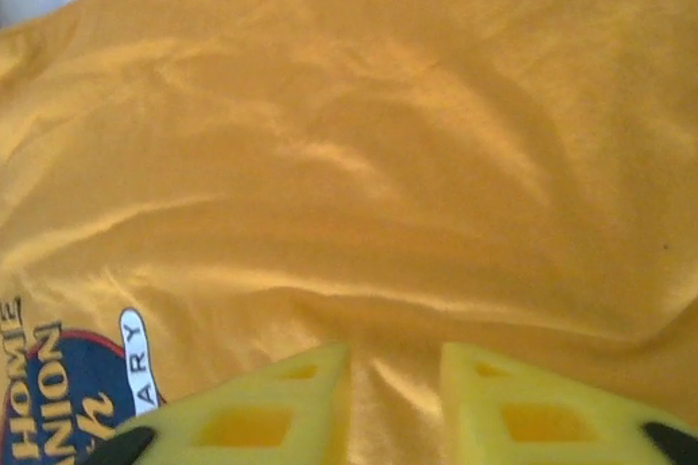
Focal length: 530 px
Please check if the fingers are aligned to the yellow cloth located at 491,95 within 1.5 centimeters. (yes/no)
no

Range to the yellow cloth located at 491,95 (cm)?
17.2 centimeters

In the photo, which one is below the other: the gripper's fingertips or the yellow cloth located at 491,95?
the gripper's fingertips

